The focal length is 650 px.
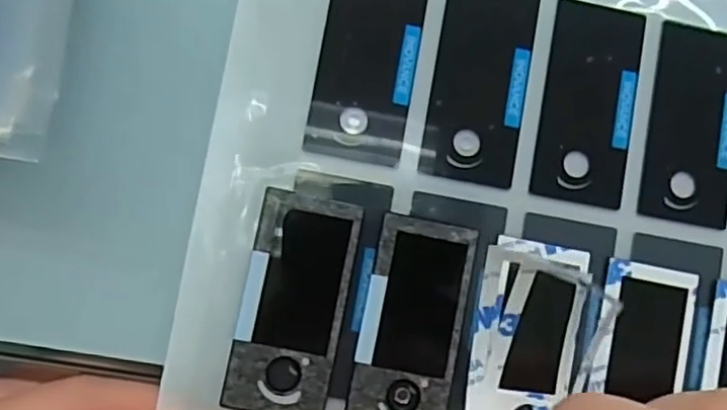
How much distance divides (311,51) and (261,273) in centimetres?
6.4

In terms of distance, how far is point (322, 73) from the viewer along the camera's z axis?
0.607ft

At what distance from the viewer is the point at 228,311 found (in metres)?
0.176

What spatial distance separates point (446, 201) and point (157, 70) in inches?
4.03

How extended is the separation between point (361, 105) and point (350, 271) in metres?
0.047

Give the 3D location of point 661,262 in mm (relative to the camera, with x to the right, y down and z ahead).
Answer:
(87, 17, 184)

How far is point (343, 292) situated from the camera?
178 millimetres

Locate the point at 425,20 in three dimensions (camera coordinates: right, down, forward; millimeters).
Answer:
(18, -53, 188)

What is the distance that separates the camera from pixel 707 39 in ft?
0.629

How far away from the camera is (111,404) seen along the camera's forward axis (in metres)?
0.171

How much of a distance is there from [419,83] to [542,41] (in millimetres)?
39

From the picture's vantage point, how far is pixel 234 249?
17.7 cm

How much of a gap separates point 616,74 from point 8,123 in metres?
0.163

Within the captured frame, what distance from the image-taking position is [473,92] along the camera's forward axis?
187mm

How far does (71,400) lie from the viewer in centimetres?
17.1

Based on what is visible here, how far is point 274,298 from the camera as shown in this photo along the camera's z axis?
0.581 feet

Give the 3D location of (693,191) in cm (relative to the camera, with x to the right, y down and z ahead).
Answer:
(9.7, -0.4, 18.6)

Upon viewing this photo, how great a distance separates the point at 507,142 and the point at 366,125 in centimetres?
4.1
